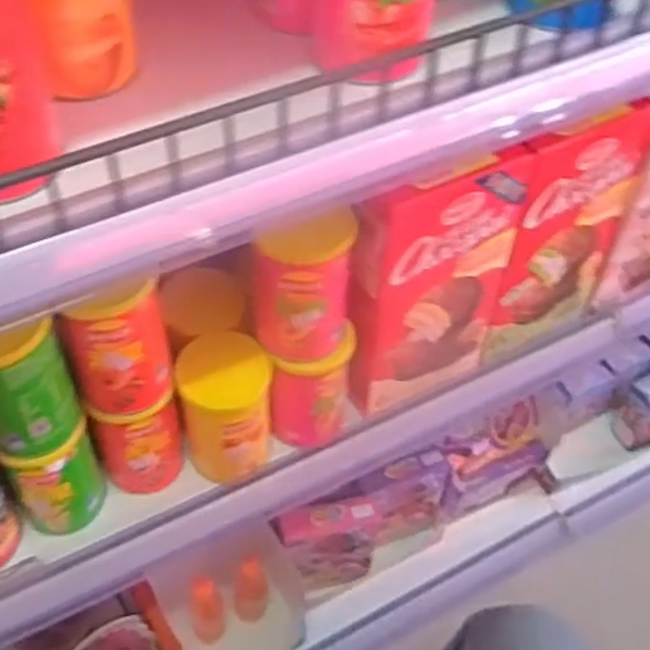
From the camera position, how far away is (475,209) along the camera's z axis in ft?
1.780

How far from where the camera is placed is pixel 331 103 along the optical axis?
402 millimetres

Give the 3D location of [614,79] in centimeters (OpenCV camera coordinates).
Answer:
(18.8, -16.4, 52.7)

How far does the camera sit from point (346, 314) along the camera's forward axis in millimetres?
582

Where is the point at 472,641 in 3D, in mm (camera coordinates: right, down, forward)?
(110, 245, 658)

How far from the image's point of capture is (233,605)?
2.952ft

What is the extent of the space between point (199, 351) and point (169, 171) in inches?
8.99

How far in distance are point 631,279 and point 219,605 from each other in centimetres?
53.2

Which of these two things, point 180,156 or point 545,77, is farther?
point 545,77

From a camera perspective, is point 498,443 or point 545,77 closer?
point 545,77

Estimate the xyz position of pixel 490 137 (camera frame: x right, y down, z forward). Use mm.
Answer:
(103, -120, 497)

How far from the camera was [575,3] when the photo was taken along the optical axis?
0.449 meters

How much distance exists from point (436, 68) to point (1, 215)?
243 millimetres

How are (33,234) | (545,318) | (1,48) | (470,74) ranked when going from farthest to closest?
(545,318), (470,74), (33,234), (1,48)

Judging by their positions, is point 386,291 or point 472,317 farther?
point 472,317

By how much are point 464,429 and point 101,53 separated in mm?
657

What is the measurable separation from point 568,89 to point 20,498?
1.578 feet

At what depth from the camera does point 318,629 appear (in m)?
0.888

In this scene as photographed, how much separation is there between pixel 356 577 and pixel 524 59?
2.087 feet

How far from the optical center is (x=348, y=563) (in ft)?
2.938

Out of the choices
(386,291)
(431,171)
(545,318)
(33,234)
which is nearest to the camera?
(33,234)

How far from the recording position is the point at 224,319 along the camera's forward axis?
26.63 inches

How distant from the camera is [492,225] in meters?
0.566
